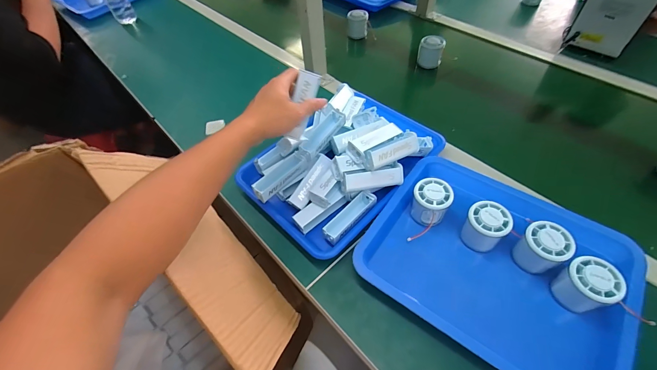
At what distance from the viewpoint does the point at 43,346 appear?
0.20 meters

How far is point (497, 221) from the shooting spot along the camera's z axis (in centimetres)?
42.2

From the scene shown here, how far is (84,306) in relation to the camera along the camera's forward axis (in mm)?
222

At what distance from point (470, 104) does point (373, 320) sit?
88.4cm

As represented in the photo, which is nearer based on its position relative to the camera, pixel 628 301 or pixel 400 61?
pixel 628 301

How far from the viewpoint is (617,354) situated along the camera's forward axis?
34.6cm

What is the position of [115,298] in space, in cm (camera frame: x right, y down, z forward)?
(-17.2, 9.2, 24.7)

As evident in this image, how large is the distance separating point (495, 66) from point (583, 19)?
0.777 feet

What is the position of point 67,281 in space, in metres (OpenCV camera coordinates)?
(-0.191, 0.071, 0.223)

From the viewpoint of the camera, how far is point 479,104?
3.343ft

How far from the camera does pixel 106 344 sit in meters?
0.23

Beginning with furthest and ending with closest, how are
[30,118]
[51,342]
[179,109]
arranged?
[30,118], [179,109], [51,342]

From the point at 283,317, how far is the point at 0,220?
1.241ft

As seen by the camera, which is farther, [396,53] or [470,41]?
[396,53]

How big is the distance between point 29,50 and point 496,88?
1.47 meters

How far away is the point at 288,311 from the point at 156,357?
0.955 ft

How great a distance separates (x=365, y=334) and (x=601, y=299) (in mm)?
283

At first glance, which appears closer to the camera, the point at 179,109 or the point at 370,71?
the point at 179,109

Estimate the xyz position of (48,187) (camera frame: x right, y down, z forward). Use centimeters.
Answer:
(-35.6, 0.3, 38.7)

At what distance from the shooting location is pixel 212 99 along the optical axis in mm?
965

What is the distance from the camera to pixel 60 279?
222 millimetres

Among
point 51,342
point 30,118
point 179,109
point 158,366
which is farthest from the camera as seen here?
point 30,118

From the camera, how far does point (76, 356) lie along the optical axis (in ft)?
0.68
